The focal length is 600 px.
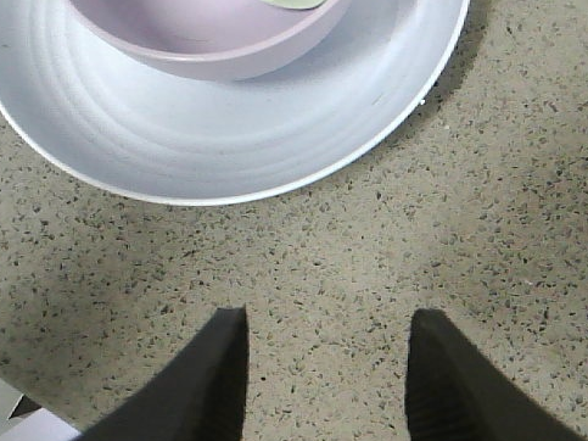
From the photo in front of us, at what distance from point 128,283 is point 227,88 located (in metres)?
0.094

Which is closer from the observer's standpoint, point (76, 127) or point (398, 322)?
point (398, 322)

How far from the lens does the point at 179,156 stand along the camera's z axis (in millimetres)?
261

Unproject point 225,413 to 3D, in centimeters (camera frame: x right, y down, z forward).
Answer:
(-1.1, 3.1, 9.8)

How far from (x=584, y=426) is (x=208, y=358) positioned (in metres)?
0.180

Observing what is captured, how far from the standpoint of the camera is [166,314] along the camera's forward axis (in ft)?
0.828

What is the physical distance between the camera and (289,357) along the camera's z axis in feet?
0.789

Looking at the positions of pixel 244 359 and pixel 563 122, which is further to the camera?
pixel 563 122

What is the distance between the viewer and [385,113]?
242 millimetres

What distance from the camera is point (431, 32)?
251 millimetres

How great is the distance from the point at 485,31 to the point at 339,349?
0.514 ft

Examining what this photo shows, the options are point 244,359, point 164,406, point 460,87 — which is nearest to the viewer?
point 164,406

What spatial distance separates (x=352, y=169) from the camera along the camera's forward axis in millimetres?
258

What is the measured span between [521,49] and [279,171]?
4.87 inches

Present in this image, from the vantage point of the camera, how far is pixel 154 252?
26.1 centimetres

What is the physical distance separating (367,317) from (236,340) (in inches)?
5.61

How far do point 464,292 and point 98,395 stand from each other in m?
0.150

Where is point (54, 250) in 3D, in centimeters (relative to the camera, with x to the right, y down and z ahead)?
(-10.2, 1.3, 26.7)

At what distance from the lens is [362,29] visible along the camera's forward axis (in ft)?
0.882

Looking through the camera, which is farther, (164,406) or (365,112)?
(365,112)

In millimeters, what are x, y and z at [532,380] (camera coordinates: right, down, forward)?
(90, 60, 225)

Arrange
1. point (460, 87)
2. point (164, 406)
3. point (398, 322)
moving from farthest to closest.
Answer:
point (460, 87)
point (398, 322)
point (164, 406)

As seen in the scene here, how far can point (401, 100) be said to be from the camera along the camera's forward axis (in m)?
0.241
